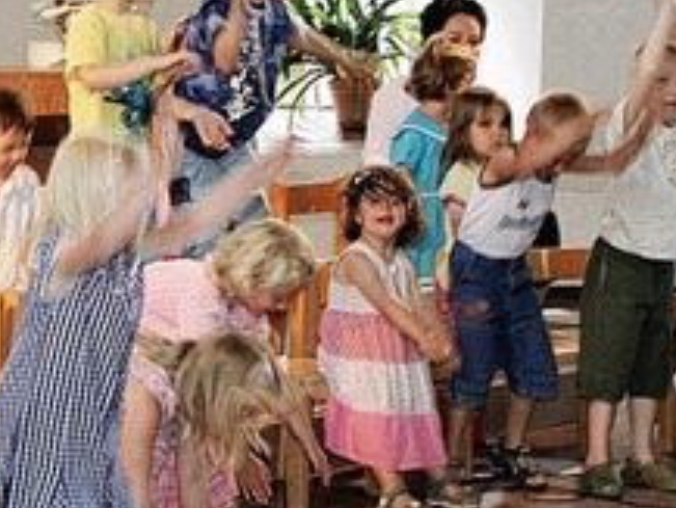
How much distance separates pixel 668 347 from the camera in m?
8.03

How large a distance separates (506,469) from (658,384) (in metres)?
0.47

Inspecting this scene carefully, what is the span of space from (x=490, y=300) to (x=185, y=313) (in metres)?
1.43

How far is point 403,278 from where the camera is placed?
743cm

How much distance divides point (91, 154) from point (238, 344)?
3.39 feet

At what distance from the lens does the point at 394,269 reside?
292 inches

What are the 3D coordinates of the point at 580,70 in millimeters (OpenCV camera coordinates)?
(980, -743, 11891)

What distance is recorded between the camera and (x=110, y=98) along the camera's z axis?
7.32 metres

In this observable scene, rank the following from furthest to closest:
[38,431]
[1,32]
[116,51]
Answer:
1. [1,32]
2. [116,51]
3. [38,431]

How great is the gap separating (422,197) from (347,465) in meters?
0.78

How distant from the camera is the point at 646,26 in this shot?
11860 millimetres

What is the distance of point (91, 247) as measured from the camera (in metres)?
5.42

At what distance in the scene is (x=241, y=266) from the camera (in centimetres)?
648

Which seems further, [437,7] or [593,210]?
[593,210]

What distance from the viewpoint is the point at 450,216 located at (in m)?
8.46

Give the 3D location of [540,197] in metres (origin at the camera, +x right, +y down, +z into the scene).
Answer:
(0.54, -0.15, 7.82)

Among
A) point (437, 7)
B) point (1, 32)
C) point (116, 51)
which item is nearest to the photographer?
point (116, 51)

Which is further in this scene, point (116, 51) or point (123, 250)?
point (116, 51)

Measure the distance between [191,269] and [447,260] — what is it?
5.04ft

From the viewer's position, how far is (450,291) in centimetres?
788

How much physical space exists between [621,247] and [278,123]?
437 centimetres

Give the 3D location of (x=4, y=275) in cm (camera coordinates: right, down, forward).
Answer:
(-82, 5, 719)

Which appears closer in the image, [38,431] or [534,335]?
[38,431]
